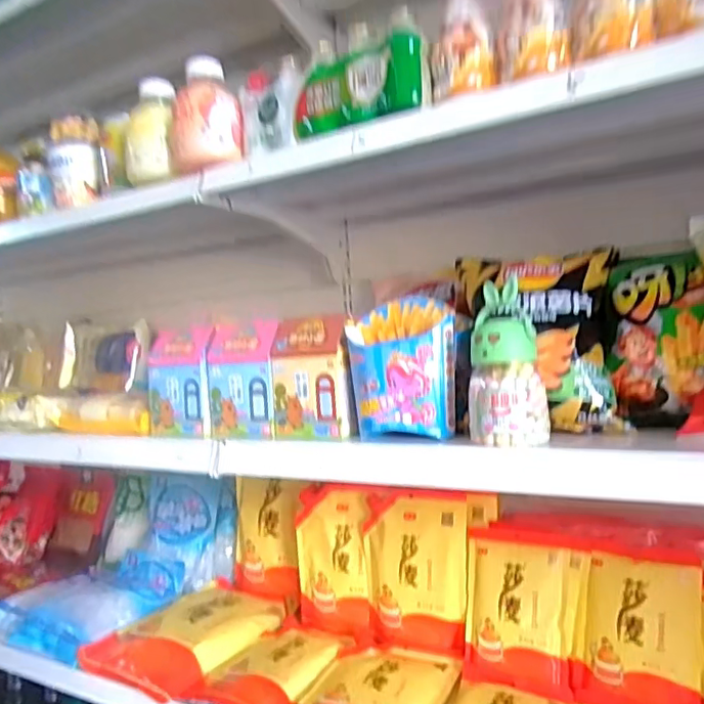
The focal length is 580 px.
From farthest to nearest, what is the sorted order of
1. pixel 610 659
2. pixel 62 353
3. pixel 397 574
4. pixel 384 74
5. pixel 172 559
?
pixel 62 353, pixel 172 559, pixel 397 574, pixel 610 659, pixel 384 74

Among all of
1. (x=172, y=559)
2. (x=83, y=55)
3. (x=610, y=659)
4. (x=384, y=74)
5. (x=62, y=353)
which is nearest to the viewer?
(x=384, y=74)

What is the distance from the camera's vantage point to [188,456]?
2.156 feet

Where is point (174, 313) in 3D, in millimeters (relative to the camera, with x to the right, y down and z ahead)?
(-329, -71, 1082)

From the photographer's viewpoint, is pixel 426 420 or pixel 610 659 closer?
pixel 426 420

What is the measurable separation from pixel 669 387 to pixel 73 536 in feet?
3.77

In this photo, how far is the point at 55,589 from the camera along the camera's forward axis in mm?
967

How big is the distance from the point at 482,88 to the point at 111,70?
1144mm

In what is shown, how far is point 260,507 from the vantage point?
931 millimetres

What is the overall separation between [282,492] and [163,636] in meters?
0.26

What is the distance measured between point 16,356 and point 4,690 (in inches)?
25.31

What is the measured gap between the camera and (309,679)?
0.66 m

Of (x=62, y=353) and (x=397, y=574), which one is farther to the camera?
(x=62, y=353)

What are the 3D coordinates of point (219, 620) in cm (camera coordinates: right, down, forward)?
(-18.0, 36.6, 79.4)

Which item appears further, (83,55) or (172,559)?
(83,55)

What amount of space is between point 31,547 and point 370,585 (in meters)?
0.83

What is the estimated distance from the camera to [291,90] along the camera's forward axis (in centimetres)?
59.0

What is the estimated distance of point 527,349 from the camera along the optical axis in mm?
506

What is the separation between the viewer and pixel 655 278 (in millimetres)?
579

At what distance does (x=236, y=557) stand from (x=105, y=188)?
60.2cm

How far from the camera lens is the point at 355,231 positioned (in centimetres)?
89.9

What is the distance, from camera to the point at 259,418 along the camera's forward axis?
661mm

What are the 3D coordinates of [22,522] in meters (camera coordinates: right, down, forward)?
(-0.709, 0.366, 1.253)
